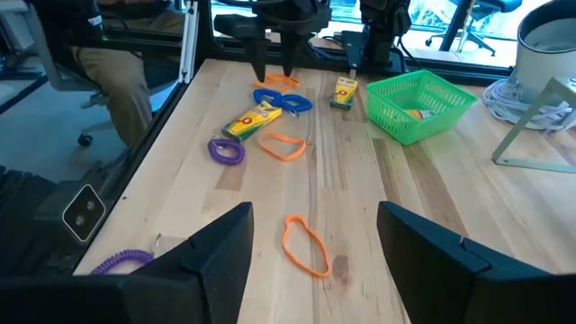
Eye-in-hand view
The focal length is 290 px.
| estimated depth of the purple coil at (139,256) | 27.8 cm |
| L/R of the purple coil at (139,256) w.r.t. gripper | left |
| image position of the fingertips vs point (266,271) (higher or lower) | higher |
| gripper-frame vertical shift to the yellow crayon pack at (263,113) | down by 3.4 cm |
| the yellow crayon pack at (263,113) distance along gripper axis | 35.3 cm |
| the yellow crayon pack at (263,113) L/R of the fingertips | left |
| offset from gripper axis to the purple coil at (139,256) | left by 16.0 cm / down by 12.7 cm |
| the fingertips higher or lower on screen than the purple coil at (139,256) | higher |
